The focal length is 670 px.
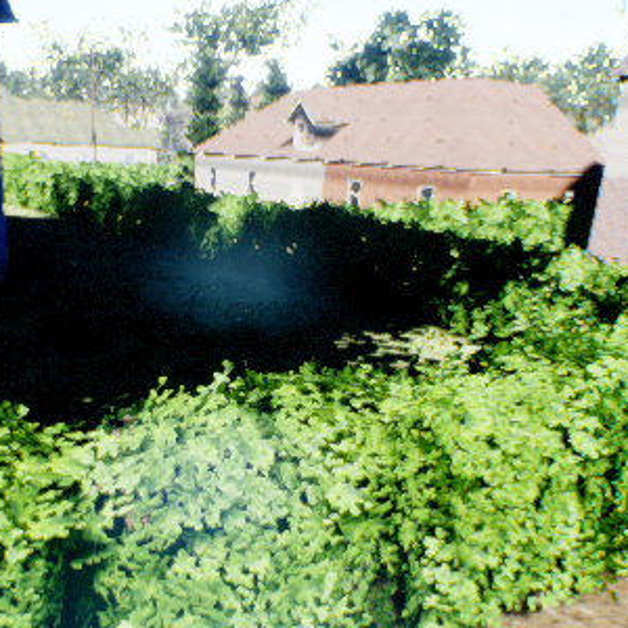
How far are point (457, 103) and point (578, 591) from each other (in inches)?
1287

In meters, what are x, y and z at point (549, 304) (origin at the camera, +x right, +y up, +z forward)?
(4.57, 0.12, 14.17)

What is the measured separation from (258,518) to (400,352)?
34.6 feet

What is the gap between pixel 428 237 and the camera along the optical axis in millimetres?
16933

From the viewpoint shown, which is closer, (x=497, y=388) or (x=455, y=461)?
(x=455, y=461)

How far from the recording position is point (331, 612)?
4865 millimetres

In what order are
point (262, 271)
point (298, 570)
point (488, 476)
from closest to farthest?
point (298, 570) < point (488, 476) < point (262, 271)

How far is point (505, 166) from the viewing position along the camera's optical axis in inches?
1292

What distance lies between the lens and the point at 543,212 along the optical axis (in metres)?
29.2

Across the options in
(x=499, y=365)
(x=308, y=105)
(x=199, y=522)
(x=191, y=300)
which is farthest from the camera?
(x=308, y=105)

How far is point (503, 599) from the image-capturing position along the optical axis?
5.89 metres

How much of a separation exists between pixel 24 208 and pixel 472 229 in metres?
25.8

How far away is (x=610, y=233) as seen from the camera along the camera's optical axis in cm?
2718

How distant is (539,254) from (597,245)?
1366cm

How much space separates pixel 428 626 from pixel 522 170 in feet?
99.5

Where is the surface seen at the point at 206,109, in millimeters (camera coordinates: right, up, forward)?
(-8640, 15642, 52582)

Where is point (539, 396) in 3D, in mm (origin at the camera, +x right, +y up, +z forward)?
(1768, -692, 5665)

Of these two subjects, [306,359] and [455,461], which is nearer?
[455,461]

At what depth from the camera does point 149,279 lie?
798 inches

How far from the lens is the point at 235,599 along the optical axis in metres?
4.22

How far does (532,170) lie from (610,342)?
27787 mm

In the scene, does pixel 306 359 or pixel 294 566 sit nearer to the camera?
pixel 294 566

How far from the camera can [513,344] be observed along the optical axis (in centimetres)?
681
